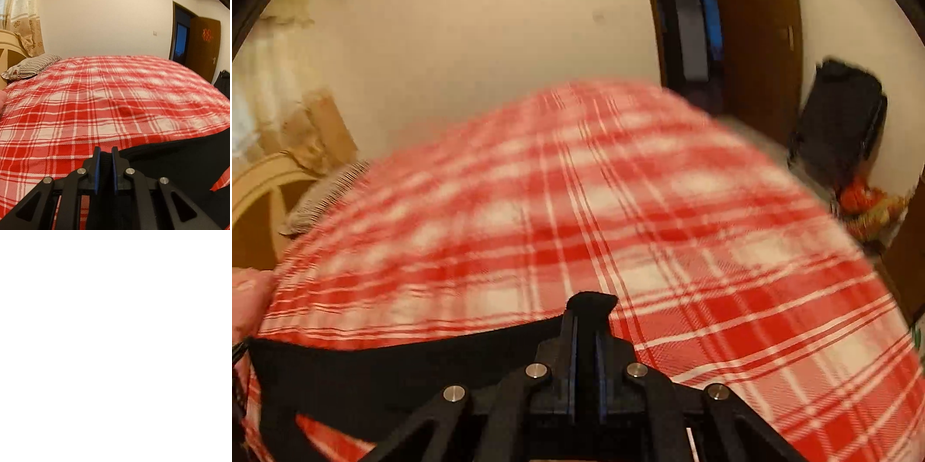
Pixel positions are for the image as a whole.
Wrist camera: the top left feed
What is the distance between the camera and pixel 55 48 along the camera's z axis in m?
1.278

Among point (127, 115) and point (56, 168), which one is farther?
point (127, 115)

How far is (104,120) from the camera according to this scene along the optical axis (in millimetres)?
272

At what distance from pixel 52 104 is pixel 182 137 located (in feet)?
1.262

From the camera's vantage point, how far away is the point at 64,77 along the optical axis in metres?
0.488

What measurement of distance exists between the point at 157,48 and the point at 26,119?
228.8 cm

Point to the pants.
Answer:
(172, 161)

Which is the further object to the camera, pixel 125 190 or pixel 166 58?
pixel 166 58

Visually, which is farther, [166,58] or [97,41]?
[166,58]

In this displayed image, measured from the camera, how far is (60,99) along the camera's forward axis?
0.327 meters

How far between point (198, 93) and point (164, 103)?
1.052 ft

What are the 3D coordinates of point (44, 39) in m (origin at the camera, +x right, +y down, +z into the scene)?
(-0.992, -1.129, 1.094)

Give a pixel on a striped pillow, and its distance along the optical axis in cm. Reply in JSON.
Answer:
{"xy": [31, 65], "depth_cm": 55.5}

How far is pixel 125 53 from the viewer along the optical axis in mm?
1696

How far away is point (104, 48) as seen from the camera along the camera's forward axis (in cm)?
155.1

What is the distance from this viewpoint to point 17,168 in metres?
0.139

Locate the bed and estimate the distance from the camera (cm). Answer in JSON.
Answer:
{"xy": [90, 106], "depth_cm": 31.1}

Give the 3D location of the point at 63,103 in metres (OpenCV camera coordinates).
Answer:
(-0.159, -0.037, 0.314)

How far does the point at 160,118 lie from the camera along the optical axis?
287 mm

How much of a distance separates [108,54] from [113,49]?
126mm
